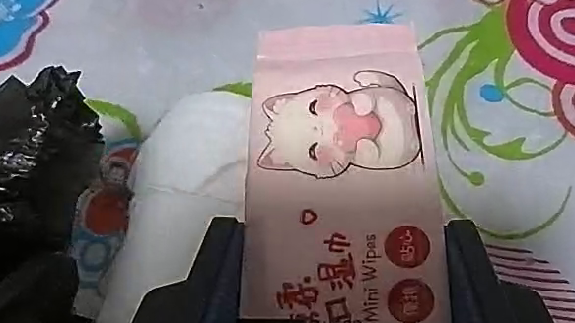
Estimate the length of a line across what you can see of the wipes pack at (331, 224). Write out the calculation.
Real size ≈ 3.9 cm
Opposite edges: (245, 228), (446, 221)
Apparent size = √((446 - 245)² + (228 - 221)²) = 201 px
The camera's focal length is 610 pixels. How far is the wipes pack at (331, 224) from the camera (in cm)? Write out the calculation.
Distance = focal length · real size / apparent size = 610 · 3.9 / 201 = 11.8 cm
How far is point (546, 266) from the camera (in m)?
0.158
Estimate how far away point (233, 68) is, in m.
0.219
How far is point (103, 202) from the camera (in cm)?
18.4
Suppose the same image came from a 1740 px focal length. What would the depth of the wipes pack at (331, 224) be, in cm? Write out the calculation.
Distance = focal length · real size / apparent size = 1740 · 3.9 / 201 = 33.8 cm
